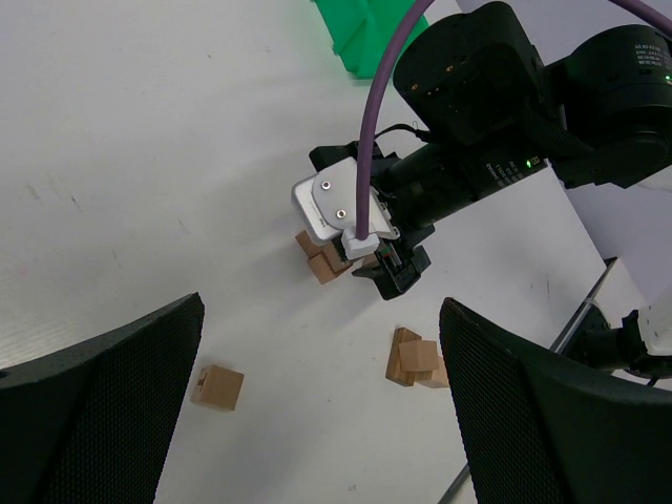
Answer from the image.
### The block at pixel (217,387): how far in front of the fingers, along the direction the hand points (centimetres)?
About 4 cm

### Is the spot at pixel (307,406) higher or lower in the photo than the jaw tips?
Lower

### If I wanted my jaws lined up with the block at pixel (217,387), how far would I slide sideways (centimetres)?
Left: 9 cm

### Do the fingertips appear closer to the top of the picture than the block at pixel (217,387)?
Yes

